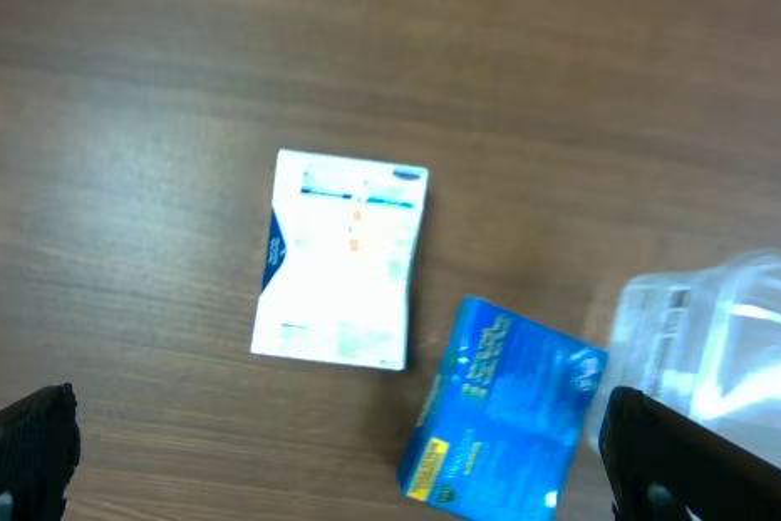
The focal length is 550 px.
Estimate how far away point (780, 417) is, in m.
0.327
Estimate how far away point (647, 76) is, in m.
0.341
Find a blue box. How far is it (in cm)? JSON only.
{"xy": [493, 444], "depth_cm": 28.6}
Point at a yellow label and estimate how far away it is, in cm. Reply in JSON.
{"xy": [436, 446], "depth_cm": 28.4}
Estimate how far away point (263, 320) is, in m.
0.279
